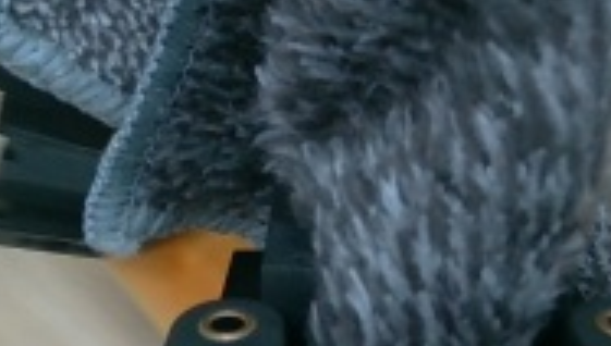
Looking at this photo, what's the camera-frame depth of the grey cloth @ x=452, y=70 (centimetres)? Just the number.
6.9
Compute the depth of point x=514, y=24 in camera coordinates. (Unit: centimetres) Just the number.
6.5
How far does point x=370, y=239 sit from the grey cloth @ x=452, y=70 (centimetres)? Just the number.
1.9
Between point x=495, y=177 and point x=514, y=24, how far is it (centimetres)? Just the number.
1.4
